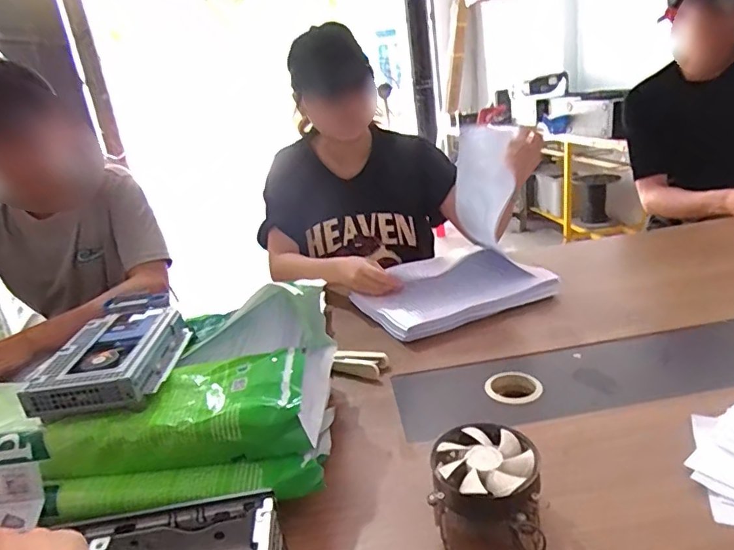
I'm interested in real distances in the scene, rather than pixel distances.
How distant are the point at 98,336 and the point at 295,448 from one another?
0.933 feet

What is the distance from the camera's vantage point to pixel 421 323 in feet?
2.664

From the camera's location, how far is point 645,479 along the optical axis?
19.35 inches

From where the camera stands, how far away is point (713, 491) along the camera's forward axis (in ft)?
1.520

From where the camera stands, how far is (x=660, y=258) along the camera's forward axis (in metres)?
1.048

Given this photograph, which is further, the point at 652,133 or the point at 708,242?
the point at 652,133

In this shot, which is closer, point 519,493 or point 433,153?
point 519,493

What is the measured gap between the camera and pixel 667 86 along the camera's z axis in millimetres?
1485

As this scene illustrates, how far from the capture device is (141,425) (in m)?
0.508

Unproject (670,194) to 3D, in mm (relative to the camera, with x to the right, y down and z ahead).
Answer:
(808, -214, 1363)

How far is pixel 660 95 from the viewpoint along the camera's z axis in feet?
4.958

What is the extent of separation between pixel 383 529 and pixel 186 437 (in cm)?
20.6

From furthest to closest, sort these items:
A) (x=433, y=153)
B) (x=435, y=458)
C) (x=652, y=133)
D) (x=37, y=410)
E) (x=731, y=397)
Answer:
(x=652, y=133)
(x=433, y=153)
(x=731, y=397)
(x=37, y=410)
(x=435, y=458)

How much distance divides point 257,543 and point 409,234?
912 mm

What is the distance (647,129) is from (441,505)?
1.526 meters

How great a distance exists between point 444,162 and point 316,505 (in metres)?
0.932

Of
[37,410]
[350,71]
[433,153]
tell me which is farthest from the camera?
[433,153]

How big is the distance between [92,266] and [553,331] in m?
1.055

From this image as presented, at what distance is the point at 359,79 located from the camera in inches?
41.36

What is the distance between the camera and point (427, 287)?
887 mm

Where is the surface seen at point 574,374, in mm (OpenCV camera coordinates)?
(272, 130, 672)

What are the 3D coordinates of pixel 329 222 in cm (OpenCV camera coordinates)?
(-8.4, -12.0, 118.2)

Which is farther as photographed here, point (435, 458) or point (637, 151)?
point (637, 151)
